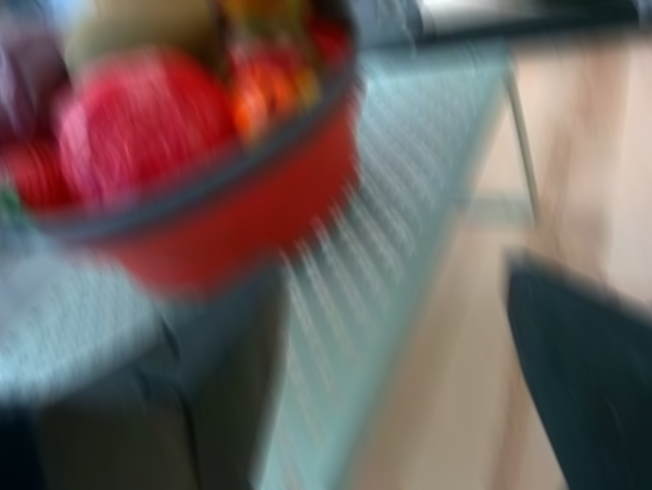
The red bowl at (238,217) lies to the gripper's left.
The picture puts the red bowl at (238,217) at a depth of 22.8 centimetres.
